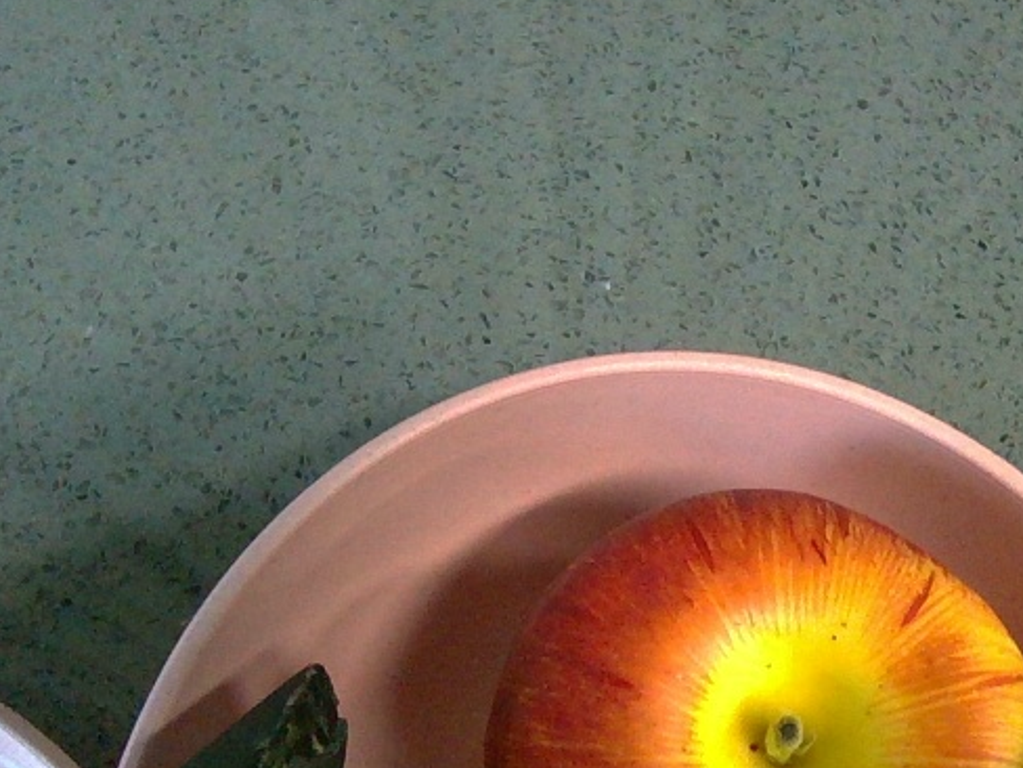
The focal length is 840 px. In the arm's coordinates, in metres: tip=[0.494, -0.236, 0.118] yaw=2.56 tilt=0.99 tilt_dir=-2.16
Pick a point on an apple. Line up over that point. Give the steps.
Apple: pixel (770, 756)
Going straight down, the gripper lands at: (672, 676)
Error right in the picture ≈ 0.009 m
Error up in the picture ≈ -0.011 m
Picture right, in the arm's axes = (cos(yaw), sin(yaw)) = (cos(2.56), sin(2.56)) = (-0.836, 0.549)
Picture up, in the arm's axes = (-sin(yaw), cos(yaw)) = (-0.549, -0.836)
Move = error right * picture right + error up * picture up = 0.009 * (-0.836, 0.549) + (-0.011) * (-0.549, -0.836) = (-0.001, 0.014) m
Target = tip + move = (0.494, -0.236) + (-0.001, 0.014) = (0.493, -0.222) m
Length of the move = sqrt((-0.001)^2 + 0.014^2) = 0.014 m
Lined up before the move (within 0.02 m)? 0.014 < 0.02, so yes
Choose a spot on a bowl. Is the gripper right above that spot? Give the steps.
Bowl: pixel (401, 573)
Going straight down, the gripper lands at: (672, 676)
Error right in the picture ≈ -0.038 m
Error up in the picture ≈ 0.020 m
Picture right, in the arm's axes = (cos(yaw), sin(yaw)) = (cos(2.56), sin(2.56)) = (-0.836, 0.549)
Picture up, in the arm's axes = (-sin(yaw), cos(yaw)) = (-0.549, -0.836)
Move = error right * picture right + error up * picture up = -0.038 * (-0.836, 0.549) + 0.020 * (-0.549, -0.836) = (0.021, -0.038) m
Target = tip + move = (0.494, -0.236) + (0.021, -0.038) = (0.515, -0.274) m
Length of the move = sqrt(0.021^2 + (-0.038)^2) = 0.043 m
Lined up (within 0.02 m)? 0.043 >= 0.02, so no
